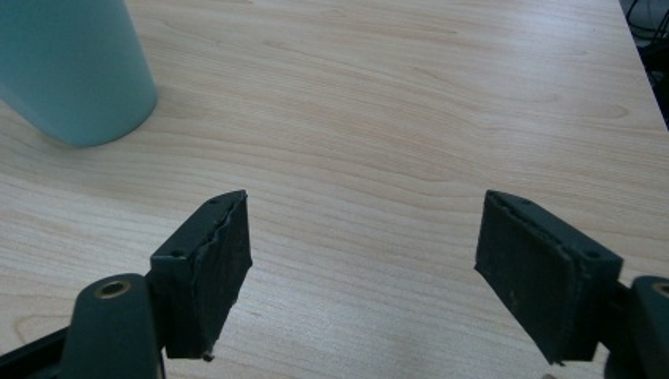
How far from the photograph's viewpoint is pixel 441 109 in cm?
21.7

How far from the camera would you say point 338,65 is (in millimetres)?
242

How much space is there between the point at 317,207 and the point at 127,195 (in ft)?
0.329

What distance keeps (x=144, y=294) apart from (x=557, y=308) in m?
0.081

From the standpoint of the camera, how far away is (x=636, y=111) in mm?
218

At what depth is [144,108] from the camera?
20.5 cm

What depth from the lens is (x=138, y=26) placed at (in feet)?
0.888

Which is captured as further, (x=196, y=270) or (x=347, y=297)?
(x=347, y=297)

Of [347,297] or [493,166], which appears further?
[493,166]

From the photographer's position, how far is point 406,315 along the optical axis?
0.473 feet

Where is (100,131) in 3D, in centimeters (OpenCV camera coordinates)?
(-13.1, -3.3, 19.1)

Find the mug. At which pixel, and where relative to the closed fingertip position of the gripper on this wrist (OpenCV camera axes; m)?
[71,71], offset (-0.135, -0.065, 0.051)

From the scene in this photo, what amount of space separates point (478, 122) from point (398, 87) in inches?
2.22

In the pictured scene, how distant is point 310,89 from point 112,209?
135 mm

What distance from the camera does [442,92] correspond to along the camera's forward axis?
22.6 cm

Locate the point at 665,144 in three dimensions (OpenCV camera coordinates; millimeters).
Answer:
(196, -27, 201)

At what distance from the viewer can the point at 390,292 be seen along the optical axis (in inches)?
5.89

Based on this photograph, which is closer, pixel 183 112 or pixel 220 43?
pixel 183 112
